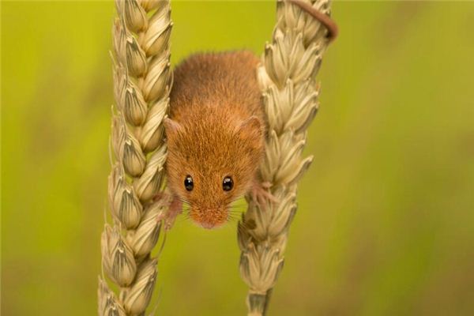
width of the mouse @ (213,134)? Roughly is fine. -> Approx. 2 centimeters
